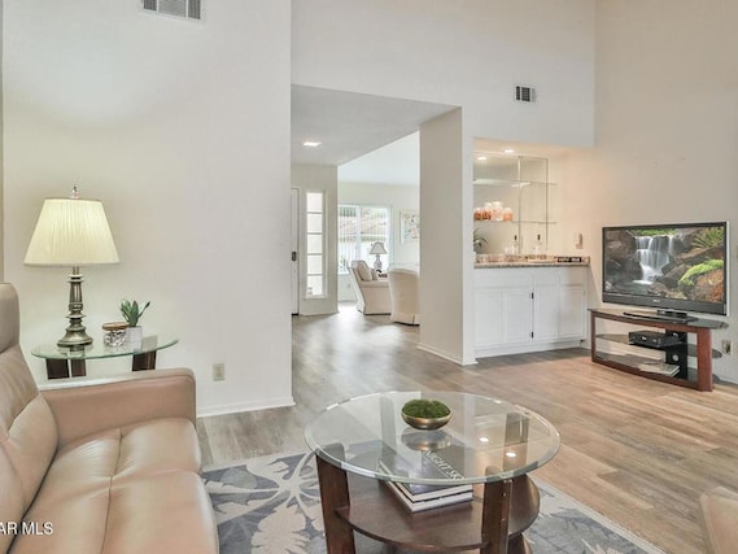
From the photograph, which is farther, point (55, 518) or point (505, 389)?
point (505, 389)

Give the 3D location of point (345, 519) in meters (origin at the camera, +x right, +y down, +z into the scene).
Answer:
(-0.07, 0.75, 1.47)

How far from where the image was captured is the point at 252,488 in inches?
86.1

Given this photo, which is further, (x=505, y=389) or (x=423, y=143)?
(x=423, y=143)

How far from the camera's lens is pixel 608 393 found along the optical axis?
12.0ft

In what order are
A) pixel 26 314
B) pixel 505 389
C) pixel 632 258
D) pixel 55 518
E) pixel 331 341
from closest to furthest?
pixel 55 518, pixel 26 314, pixel 505 389, pixel 632 258, pixel 331 341

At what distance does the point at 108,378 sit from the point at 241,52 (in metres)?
2.29

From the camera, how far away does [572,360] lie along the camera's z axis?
475cm

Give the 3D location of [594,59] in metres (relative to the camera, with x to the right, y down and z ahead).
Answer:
(2.42, -2.34, 5.11)

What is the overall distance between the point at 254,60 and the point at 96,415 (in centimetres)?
245

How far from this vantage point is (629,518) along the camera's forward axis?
1.94 metres

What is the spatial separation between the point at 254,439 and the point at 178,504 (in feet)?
5.12

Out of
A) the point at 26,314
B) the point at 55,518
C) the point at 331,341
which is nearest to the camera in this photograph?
the point at 55,518

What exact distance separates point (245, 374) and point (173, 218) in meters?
1.15

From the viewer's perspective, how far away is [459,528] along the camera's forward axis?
1.41 metres

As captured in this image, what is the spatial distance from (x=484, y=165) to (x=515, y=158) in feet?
1.54

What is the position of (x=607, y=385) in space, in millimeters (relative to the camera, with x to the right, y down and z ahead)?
(1932, 881, 3855)

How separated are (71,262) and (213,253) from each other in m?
0.98

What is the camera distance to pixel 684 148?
14.0 ft

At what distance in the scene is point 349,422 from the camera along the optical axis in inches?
73.5

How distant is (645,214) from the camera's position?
461 centimetres

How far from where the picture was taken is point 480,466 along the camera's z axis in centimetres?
148

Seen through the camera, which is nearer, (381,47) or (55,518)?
(55,518)
